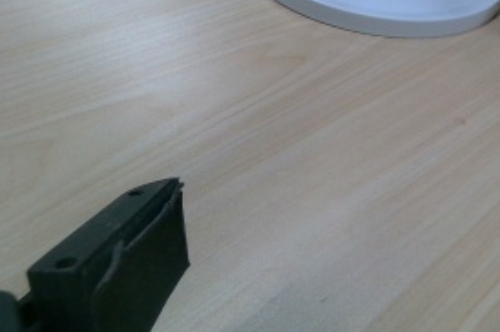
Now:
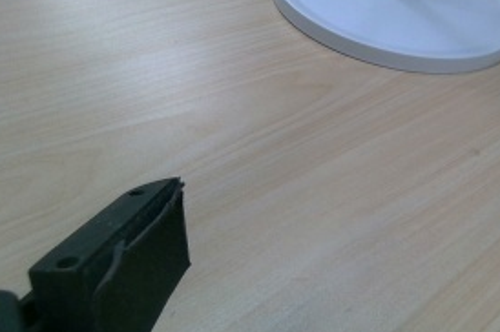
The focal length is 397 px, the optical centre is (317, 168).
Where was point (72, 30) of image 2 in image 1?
[19, 7]
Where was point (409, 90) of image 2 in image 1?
[390, 57]
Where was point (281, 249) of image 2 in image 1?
[252, 237]
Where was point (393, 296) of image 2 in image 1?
[372, 282]
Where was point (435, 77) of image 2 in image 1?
[417, 42]
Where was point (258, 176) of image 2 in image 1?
[226, 159]
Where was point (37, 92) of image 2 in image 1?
out of view
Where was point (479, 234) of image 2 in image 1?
[464, 210]
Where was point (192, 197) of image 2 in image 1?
hidden
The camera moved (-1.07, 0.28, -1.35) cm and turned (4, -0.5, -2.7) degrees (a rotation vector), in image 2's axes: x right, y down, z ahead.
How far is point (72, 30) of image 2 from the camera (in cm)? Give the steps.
Same point in image 1: (19, 7)
Lens distortion: small
Without the rotation = (19, 7) rotated by (-4, 0.5, 2.7) degrees = (39, 26)
Parallax in x = 39 - 72 = -33 px
Pixels from centre = 39 - 317 = -278 px
Depth = (focal length * move right - pixels from centre * move ahead) / parallax = (397 * (-1.07) - (-278) * (-1.35)) / (-33) = (-424.79 - 375.3) / (-33) = -800.09 / (-33) = 24.2 cm
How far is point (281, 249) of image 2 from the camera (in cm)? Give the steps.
Same point in image 1: (252, 237)
Lens distortion: small
Without the rotation = (252, 237) rotated by (-4, 0.5, 2.7) degrees = (251, 263)
Parallax in x = 251 - 281 = -30 px
Pixels from centre = 251 - 317 = -66 px
Depth = (focal length * move right - pixels from centre * move ahead) / parallax = (397 * (-1.07) - (-66) * (-1.35)) / (-30) = (-424.79 - 89.1) / (-30) = -513.89 / (-30) = 17.1 cm
